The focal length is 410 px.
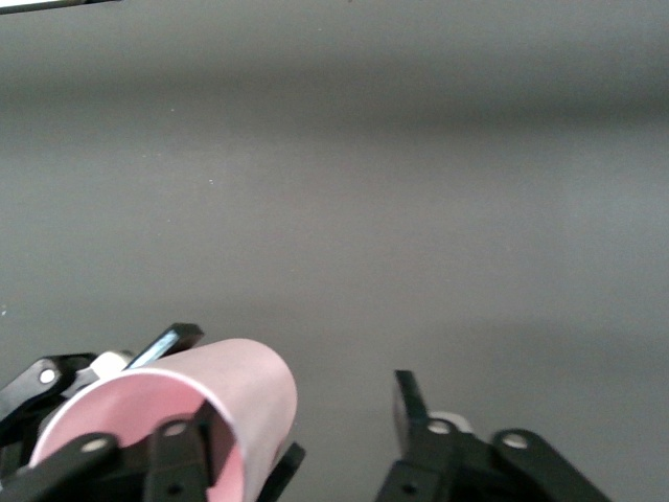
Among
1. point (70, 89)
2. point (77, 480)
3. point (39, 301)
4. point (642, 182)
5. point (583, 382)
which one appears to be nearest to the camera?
point (77, 480)

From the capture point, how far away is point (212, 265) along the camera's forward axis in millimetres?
552

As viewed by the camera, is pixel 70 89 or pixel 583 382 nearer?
pixel 583 382

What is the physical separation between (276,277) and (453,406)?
285 mm

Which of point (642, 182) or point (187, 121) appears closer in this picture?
point (642, 182)

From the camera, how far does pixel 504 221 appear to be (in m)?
0.489

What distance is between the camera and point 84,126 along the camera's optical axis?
56.1cm

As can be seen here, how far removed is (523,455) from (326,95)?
0.480 meters

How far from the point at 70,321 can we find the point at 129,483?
0.602 metres

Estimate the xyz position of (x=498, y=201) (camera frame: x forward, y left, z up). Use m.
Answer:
(0.488, -0.194, 0.062)

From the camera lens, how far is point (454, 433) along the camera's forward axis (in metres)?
0.111

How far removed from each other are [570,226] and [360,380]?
1.062 feet

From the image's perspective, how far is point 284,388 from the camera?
166mm

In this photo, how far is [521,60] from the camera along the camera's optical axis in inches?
18.44

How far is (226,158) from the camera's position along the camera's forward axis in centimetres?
53.4

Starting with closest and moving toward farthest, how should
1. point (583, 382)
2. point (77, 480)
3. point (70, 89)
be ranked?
point (77, 480) → point (583, 382) → point (70, 89)

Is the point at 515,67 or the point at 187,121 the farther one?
the point at 187,121

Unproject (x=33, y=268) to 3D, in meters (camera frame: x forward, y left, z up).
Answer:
(0.598, 0.453, -0.023)

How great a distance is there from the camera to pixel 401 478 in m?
0.086

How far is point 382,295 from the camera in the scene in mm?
521

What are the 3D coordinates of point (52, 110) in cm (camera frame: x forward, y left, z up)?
(56.6, 40.2, 20.1)

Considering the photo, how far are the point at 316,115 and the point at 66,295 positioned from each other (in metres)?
0.450

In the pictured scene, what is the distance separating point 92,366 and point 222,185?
333 millimetres
